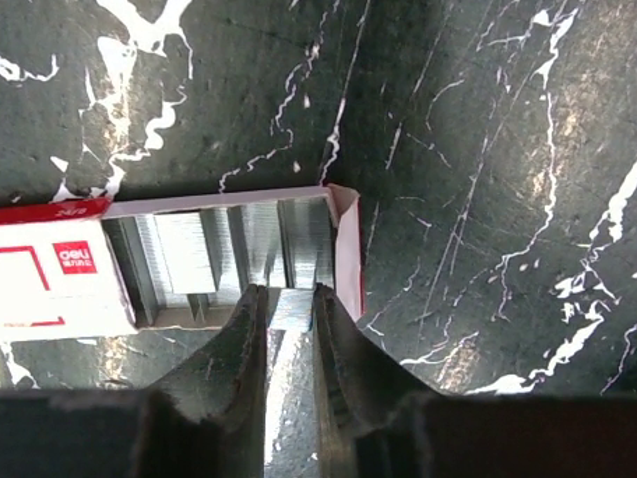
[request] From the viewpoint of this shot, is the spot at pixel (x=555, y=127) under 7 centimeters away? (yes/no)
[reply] No
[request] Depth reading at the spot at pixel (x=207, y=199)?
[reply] I'd say 14.0 centimeters.
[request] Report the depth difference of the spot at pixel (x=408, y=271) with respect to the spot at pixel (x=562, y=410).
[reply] The spot at pixel (x=408, y=271) is 12.2 centimeters farther back.
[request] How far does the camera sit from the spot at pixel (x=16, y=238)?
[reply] The camera is 13.9 centimeters from the spot at pixel (x=16, y=238).
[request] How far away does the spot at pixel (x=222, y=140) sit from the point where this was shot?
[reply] It's 13.6 centimeters away.
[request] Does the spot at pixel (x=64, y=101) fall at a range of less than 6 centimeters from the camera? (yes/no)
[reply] No
